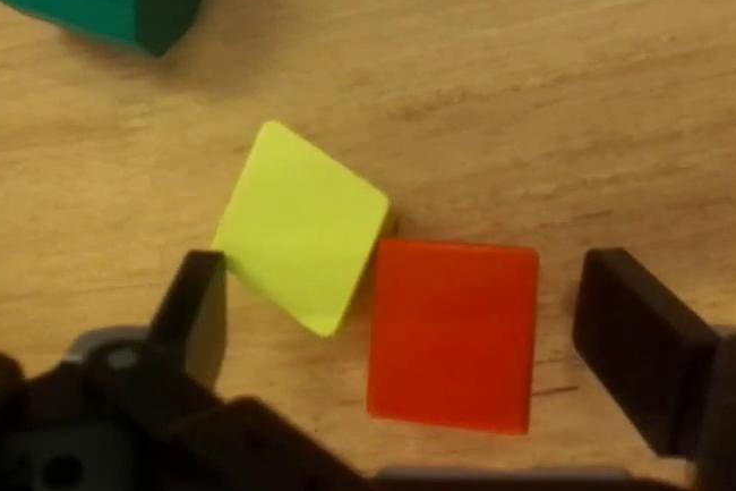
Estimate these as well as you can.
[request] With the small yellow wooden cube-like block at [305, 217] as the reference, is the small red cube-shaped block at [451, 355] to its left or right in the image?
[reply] right
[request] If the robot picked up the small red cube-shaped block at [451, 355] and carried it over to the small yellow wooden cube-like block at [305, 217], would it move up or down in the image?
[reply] up
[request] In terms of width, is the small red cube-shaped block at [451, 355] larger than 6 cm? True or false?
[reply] false
